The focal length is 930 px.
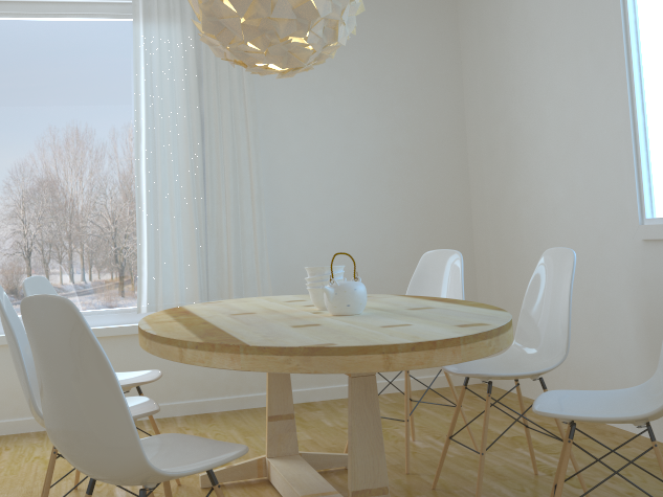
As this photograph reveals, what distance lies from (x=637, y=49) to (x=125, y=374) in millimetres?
2664

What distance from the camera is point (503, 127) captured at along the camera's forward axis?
18.0 feet

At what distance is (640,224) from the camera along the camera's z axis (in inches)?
163

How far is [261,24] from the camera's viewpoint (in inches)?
123

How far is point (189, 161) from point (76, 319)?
3.40 m

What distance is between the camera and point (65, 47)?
17.9ft

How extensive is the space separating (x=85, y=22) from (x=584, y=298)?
10.8ft

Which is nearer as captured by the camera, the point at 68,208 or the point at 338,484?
the point at 338,484

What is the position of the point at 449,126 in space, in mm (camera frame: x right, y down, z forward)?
(772, -797, 5980)

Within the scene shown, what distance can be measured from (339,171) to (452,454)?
2.16m

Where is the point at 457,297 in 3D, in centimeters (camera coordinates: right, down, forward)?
(57, 22, 426)

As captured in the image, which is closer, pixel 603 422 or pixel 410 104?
pixel 603 422

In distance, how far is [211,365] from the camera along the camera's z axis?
2567 millimetres

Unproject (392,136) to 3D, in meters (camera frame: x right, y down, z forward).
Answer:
(0.39, -0.72, 5.88)

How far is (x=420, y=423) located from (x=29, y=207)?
2.53 m

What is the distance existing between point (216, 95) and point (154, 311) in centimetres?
132

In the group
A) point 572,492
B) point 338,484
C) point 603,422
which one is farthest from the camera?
point 338,484

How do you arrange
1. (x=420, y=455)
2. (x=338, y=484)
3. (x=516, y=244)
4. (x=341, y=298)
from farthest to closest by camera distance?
(x=516, y=244) → (x=420, y=455) → (x=338, y=484) → (x=341, y=298)

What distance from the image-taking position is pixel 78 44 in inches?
215

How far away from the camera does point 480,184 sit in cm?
586

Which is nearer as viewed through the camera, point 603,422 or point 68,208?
point 603,422

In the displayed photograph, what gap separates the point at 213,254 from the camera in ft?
18.1

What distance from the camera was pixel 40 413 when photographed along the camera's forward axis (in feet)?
9.36
